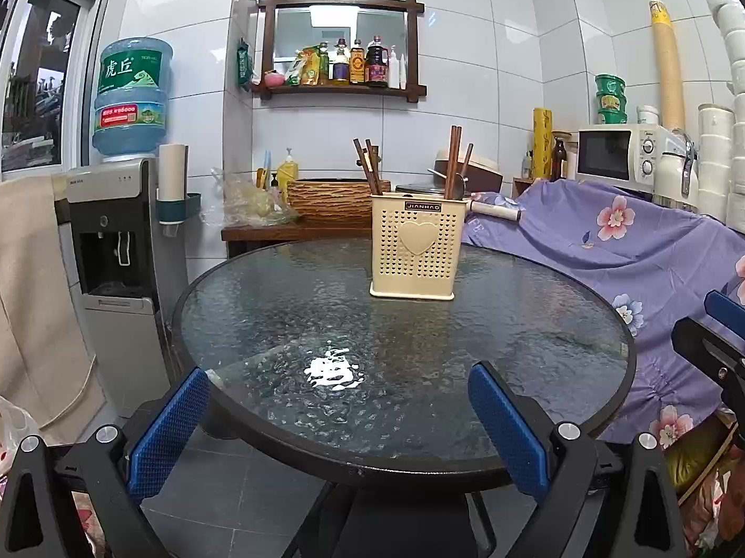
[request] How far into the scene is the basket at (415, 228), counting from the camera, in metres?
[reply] 0.451 metres
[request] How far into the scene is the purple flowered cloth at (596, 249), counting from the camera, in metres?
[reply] 0.771 metres
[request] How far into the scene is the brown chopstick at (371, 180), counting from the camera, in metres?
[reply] 0.490 metres
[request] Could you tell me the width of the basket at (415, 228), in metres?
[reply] 0.129 metres
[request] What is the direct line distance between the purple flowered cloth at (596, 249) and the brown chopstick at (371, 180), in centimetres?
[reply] 80.4 centimetres
